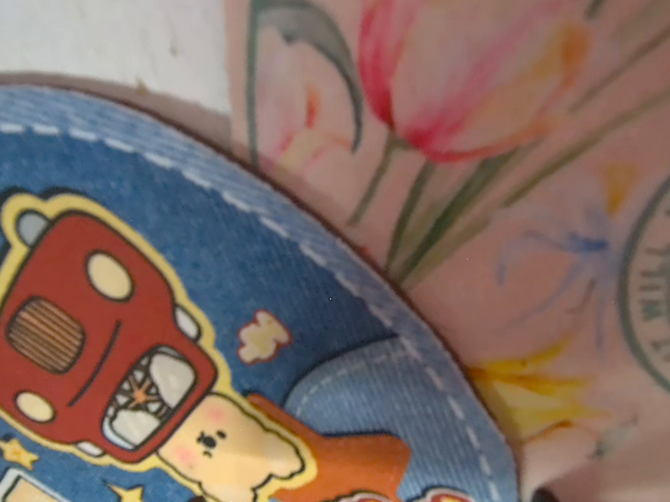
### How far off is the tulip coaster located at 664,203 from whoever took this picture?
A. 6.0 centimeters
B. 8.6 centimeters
A

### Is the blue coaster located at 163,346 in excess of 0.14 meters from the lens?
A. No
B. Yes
A

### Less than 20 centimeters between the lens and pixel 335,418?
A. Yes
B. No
A

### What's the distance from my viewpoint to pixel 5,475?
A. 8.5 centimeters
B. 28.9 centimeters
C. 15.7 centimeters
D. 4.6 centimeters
C

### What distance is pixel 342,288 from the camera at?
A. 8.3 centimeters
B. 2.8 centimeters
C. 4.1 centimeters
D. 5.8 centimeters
A

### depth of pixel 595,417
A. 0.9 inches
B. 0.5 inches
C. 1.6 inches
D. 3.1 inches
D

